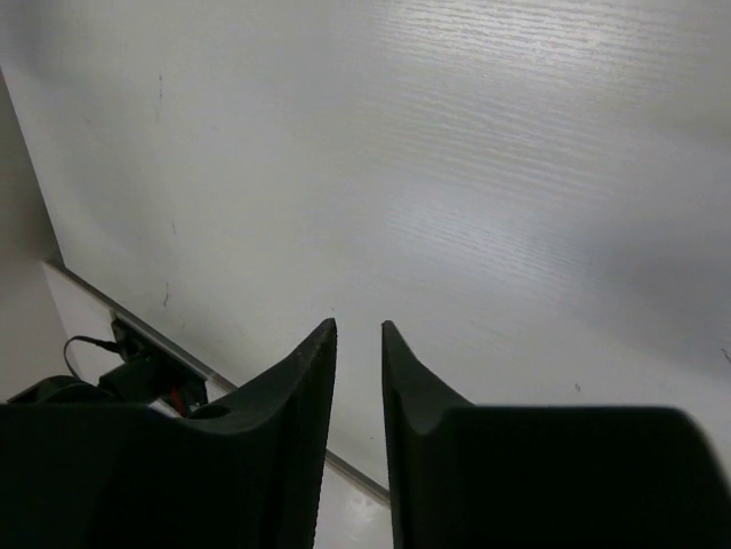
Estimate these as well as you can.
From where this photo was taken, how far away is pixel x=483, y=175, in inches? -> Approx. 9.1 in
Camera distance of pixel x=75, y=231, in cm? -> Approx. 58.0 cm
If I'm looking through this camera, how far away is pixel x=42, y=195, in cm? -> Approx. 59.9 cm
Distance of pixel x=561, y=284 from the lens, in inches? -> Approx. 9.0 in
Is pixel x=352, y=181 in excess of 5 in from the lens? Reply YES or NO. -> YES
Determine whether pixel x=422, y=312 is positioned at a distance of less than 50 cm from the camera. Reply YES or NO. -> YES
